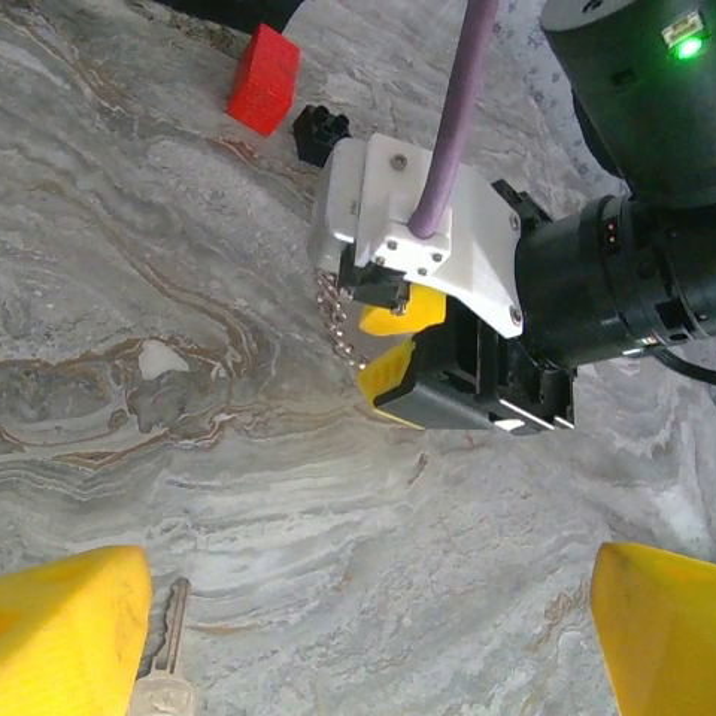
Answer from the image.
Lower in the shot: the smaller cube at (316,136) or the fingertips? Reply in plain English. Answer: The fingertips are lower in the shot.
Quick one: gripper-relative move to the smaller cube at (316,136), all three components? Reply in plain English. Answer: 0.033 metres left, 0.040 metres up and 0.322 metres forward, relative to the hand.
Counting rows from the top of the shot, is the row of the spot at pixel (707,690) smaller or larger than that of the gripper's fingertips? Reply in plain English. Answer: The row number is larger for the spot at pixel (707,690).
